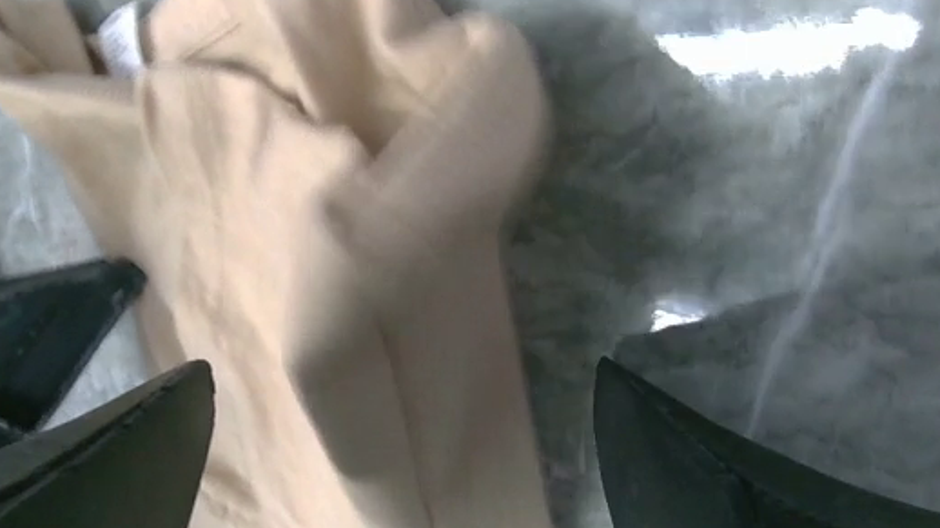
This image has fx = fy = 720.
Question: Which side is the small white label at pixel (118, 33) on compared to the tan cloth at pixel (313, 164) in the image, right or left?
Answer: left

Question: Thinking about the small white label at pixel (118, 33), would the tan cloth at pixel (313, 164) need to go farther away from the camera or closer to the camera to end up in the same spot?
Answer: farther

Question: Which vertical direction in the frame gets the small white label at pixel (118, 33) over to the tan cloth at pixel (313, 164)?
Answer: down

